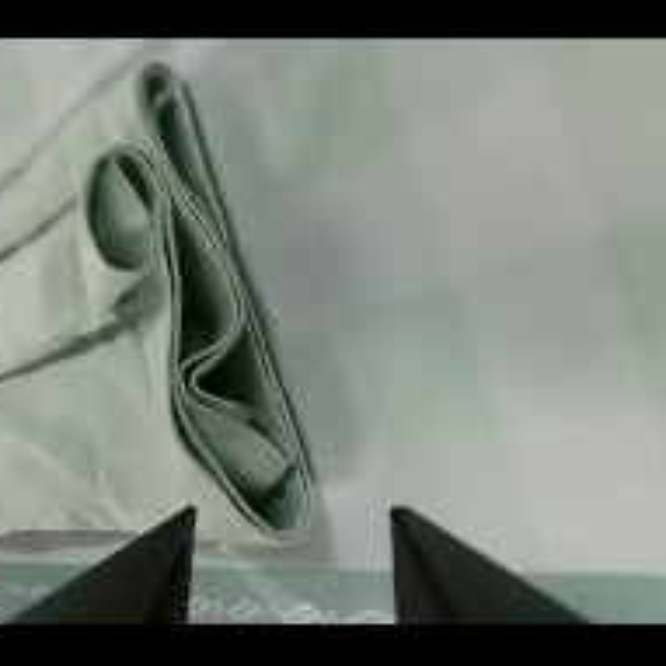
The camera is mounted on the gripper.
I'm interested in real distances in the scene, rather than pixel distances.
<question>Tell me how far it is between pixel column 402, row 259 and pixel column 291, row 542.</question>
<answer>11.1 cm</answer>
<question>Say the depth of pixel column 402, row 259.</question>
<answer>21.9 cm</answer>
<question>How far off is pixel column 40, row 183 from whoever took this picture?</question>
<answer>32.5 cm</answer>
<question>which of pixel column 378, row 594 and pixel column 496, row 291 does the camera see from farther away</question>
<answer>pixel column 378, row 594</answer>
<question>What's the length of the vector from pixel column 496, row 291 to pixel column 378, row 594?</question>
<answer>11.5 cm</answer>
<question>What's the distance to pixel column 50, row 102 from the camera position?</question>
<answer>31.3 cm</answer>
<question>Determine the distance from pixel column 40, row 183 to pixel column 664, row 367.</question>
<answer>25.1 cm</answer>
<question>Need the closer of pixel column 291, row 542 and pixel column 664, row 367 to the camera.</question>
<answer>pixel column 664, row 367</answer>
